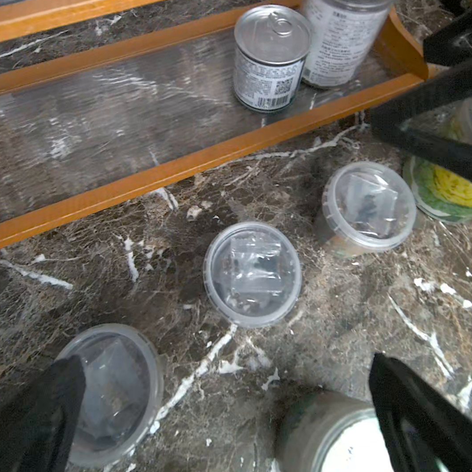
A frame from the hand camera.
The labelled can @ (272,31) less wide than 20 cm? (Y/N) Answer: Y
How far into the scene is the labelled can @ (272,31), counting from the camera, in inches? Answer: approx. 11.2 in
